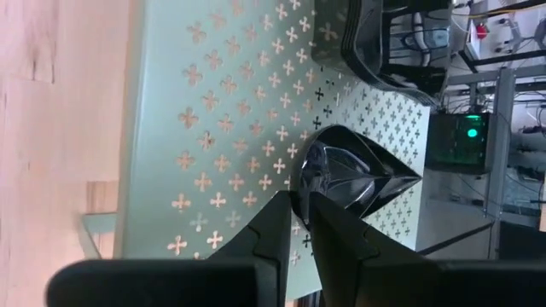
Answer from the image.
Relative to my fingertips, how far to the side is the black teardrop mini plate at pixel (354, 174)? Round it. right 1 inch
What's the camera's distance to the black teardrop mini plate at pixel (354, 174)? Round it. 5 inches
